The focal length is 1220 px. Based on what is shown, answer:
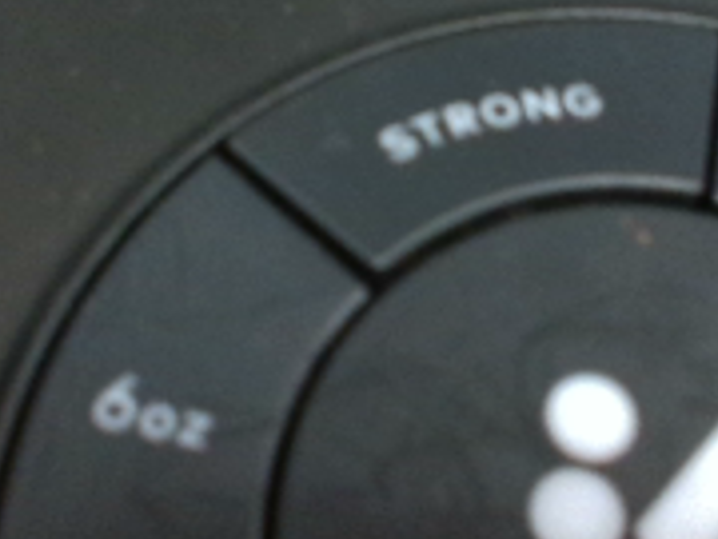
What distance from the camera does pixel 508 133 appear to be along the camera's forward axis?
72mm

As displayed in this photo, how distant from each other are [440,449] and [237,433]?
0.41 inches

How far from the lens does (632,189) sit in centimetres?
7.1

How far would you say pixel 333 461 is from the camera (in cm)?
6.3

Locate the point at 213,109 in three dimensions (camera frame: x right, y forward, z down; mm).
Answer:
(-9, 74, -10)

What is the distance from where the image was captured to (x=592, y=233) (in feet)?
0.227

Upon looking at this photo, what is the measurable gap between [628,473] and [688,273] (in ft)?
0.040

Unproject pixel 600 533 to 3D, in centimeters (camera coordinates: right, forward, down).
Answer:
(1.2, 6.2, 1.3)

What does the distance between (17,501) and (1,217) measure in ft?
0.056

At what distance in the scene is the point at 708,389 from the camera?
65mm

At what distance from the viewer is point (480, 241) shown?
0.069m

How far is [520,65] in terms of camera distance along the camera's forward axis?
2.94 inches

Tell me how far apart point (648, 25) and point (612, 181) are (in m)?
0.012

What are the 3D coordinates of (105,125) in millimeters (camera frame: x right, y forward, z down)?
(-15, 73, -9)

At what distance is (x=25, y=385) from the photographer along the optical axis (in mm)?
65

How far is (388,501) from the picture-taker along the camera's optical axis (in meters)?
0.062
